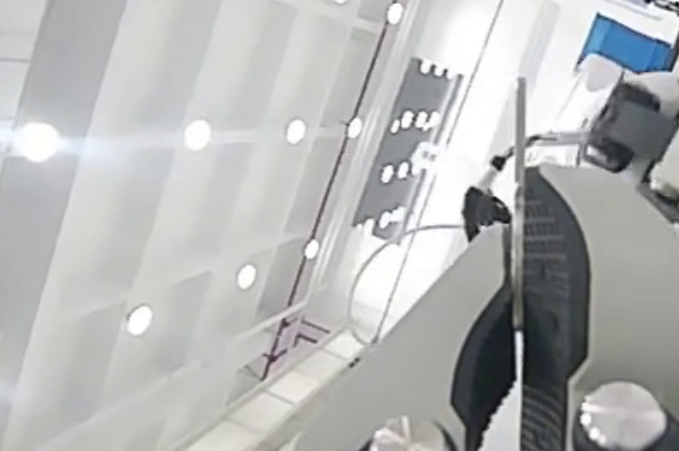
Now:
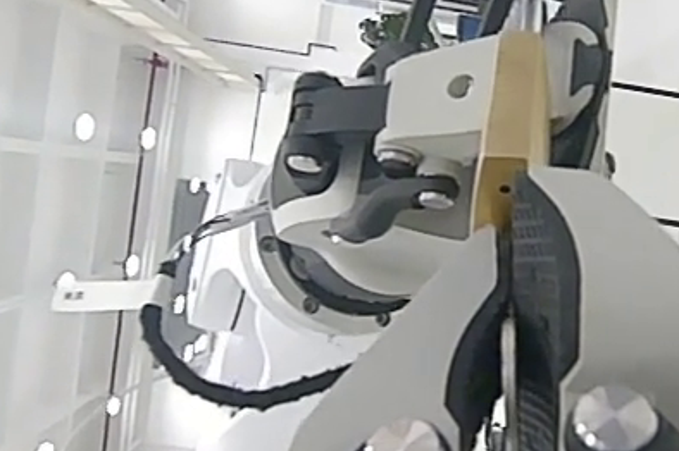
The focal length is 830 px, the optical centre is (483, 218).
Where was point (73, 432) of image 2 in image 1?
[273, 263]
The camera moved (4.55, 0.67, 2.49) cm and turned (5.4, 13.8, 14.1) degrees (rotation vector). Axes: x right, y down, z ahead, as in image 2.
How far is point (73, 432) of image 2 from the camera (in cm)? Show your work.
In image 1: (273, 263)
Lens distortion: too large to triangulate
Depth ~ 619.7 cm
